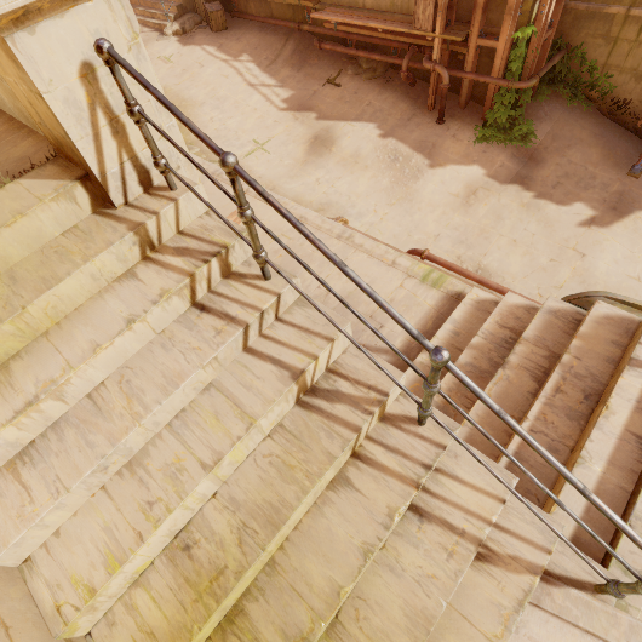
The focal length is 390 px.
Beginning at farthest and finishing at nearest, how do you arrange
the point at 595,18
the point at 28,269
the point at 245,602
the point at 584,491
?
the point at 595,18 > the point at 28,269 > the point at 245,602 > the point at 584,491

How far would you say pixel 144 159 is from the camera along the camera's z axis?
9.24 ft

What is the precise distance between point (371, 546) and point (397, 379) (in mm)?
1069

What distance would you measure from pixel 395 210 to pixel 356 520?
842 centimetres

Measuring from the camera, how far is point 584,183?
9646mm

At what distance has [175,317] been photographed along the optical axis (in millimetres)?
2747

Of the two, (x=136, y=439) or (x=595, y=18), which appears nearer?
(x=136, y=439)

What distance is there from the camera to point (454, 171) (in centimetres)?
1005

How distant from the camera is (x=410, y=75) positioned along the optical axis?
10.8 meters

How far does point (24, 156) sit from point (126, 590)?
3420 mm

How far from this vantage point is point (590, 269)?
838 centimetres

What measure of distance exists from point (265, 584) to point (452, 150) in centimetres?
1072

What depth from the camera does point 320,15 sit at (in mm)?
11075

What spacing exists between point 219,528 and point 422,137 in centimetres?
1089

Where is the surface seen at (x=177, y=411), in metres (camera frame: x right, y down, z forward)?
(-0.95, 0.59, 2.53)

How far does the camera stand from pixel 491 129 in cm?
1025

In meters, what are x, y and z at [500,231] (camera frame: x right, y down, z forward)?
(4.15, -2.07, 9.11)

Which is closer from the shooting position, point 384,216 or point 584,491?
point 584,491

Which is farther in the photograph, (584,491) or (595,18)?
(595,18)

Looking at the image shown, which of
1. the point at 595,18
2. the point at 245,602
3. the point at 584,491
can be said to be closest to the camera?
the point at 584,491

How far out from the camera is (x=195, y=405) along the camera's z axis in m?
2.56

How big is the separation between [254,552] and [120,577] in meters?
0.73

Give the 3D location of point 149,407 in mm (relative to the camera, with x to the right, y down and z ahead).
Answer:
(-1066, 536, 2371)
